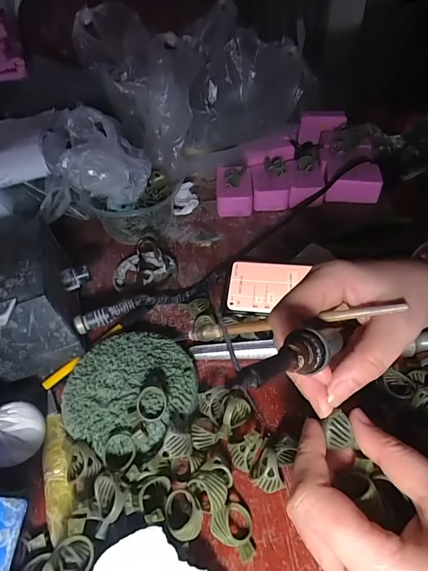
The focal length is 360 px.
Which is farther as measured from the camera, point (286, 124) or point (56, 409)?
point (286, 124)

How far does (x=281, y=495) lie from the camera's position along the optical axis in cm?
24.3

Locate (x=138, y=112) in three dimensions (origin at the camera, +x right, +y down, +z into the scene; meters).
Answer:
(-0.099, -0.225, 0.467)

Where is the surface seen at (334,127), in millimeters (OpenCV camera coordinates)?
(198, -260, 588)

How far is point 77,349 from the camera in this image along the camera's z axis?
30.4cm

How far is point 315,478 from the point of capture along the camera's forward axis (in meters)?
0.17

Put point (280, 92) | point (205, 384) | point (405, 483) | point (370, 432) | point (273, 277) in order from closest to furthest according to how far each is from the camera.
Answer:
point (405, 483) < point (370, 432) < point (205, 384) < point (273, 277) < point (280, 92)

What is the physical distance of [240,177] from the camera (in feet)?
1.58

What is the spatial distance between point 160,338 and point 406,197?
175.5 cm

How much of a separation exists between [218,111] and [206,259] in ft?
0.65

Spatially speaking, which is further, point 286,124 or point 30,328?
point 286,124

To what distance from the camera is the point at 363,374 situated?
0.669 feet

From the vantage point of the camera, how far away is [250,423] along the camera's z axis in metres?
0.28

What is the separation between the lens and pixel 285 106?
0.53 meters

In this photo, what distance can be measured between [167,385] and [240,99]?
38.5cm

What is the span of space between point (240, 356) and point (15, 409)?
0.584 feet

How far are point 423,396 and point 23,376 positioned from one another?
317mm

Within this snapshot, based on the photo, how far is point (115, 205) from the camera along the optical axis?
391 mm

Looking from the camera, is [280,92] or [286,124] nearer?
[280,92]

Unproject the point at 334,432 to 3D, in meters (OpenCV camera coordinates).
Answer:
(0.068, 0.083, 0.202)

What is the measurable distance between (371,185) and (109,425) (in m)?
0.42

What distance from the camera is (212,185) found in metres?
0.53

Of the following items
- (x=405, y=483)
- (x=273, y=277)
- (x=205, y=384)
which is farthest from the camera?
(x=273, y=277)
